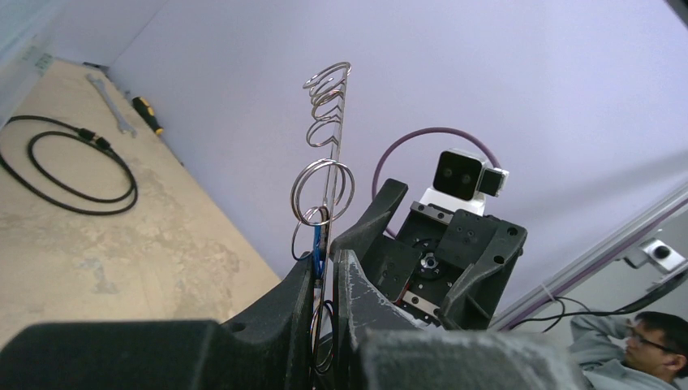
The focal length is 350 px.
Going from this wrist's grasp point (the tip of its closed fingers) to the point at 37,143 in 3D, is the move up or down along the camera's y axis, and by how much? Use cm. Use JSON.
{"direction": "up", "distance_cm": 10.2}

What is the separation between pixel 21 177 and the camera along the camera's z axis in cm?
43.1

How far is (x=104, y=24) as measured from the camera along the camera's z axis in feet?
2.359

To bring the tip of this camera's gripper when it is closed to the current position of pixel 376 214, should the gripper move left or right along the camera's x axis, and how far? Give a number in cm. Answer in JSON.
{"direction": "right", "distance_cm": 3.1}

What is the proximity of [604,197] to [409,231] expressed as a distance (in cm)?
57.8

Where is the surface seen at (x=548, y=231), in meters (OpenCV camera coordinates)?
(0.409, 0.068, 0.713)

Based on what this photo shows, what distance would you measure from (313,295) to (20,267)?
17.20 inches

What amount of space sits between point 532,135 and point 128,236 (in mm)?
737

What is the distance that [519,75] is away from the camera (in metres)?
0.682

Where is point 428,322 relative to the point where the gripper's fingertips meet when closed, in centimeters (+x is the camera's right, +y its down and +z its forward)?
(7.1, 7.5, 12.8)

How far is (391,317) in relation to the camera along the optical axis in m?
0.081

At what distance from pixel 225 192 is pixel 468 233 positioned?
25.88 inches

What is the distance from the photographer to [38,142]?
19.47 inches

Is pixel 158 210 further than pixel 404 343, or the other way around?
pixel 158 210

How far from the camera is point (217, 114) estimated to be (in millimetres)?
796

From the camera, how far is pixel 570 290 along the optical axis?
694mm

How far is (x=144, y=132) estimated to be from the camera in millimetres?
738

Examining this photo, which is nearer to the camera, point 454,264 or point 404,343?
point 404,343

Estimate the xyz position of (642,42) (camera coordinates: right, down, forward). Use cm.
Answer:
(54.5, -28.9, 64.2)

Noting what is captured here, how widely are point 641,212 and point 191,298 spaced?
84.0 centimetres

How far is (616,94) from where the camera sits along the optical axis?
2.162ft

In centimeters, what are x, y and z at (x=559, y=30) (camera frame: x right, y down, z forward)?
(40.2, -32.1, 66.0)

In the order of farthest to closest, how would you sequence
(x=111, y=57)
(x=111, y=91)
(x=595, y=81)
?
1. (x=111, y=57)
2. (x=111, y=91)
3. (x=595, y=81)

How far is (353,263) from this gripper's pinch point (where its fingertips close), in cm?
2.6

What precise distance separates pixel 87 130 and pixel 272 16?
1.390 feet

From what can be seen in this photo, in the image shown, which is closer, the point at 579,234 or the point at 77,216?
the point at 77,216

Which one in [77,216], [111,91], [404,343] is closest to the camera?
[404,343]
